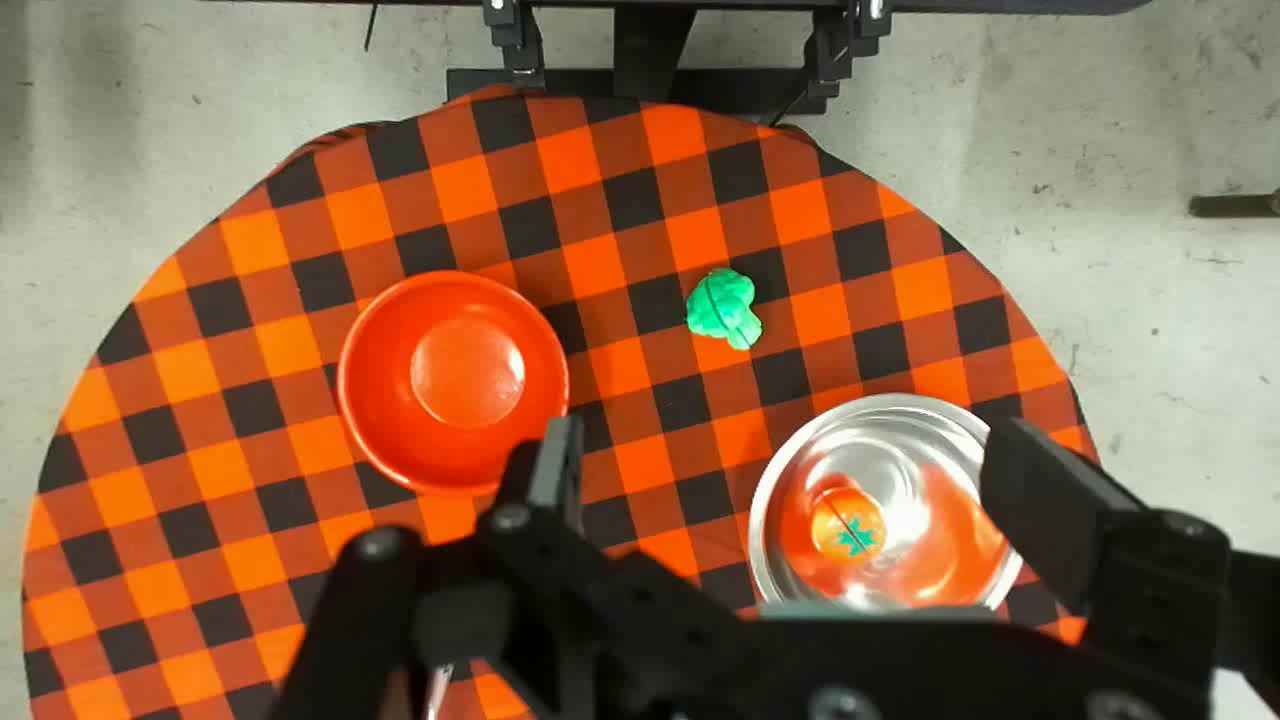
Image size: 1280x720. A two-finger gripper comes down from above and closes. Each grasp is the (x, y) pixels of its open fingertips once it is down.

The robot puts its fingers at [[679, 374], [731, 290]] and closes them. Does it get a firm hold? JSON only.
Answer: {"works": false, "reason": "finger_hits_object"}

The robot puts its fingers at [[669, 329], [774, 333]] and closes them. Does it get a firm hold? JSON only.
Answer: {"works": true}

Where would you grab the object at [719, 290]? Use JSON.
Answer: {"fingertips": [[695, 348], [754, 267]]}

